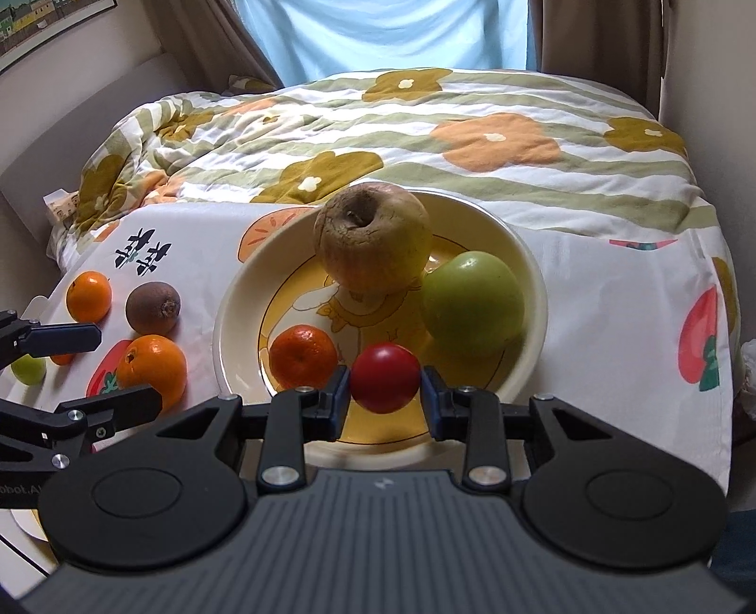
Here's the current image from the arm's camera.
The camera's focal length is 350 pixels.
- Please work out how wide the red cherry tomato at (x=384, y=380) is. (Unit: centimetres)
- ~2.8 cm
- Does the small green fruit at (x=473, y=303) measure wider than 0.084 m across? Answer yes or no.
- no
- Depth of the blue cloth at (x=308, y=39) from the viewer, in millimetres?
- ~1313 mm
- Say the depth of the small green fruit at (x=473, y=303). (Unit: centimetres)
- ~16.7 cm
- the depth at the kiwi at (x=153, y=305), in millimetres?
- ~244 mm
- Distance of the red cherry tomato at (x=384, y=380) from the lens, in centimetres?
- ~13.2 cm
